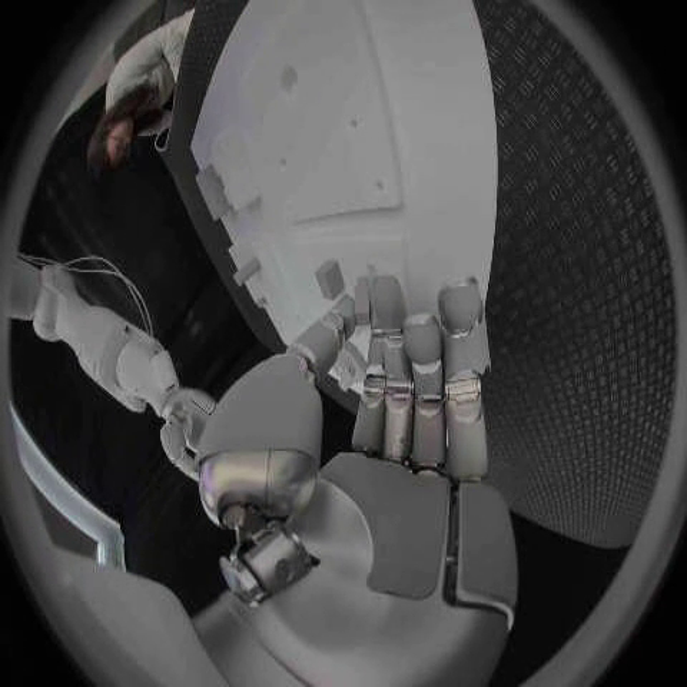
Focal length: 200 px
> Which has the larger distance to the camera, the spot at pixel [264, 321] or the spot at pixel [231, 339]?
The spot at pixel [231, 339].
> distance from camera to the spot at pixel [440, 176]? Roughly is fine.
Roughly 77 mm.
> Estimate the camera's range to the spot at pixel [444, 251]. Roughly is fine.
Roughly 99 mm.
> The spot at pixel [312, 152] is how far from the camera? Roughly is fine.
Roughly 102 mm.
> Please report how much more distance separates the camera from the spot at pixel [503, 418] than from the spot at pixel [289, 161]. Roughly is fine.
Roughly 22 mm.
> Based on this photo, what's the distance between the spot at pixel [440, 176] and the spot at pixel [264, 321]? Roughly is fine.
Roughly 482 mm.
